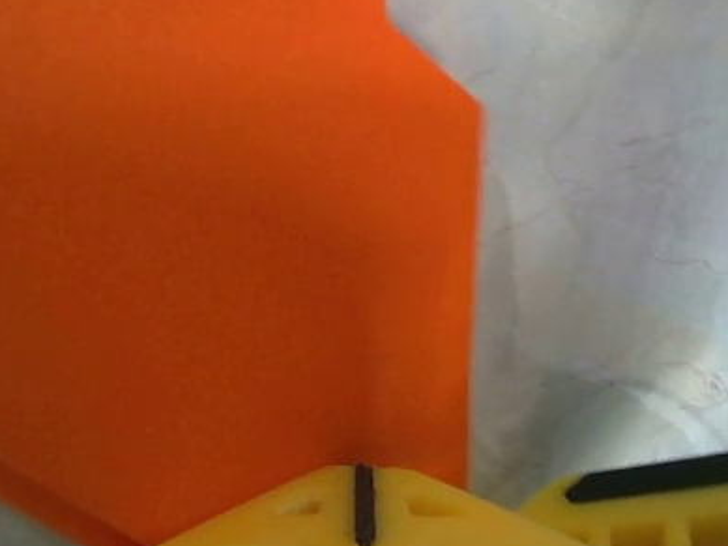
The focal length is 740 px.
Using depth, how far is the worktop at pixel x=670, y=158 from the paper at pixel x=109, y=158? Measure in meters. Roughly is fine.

0.10 meters

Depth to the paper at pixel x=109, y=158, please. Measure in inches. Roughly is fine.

2 inches

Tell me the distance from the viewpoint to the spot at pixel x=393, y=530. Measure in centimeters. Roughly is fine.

8 centimeters

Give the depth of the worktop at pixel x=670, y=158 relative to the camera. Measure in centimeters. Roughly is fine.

13 centimeters

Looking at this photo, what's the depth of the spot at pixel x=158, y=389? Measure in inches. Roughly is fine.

3 inches

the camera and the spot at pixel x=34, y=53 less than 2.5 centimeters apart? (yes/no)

no

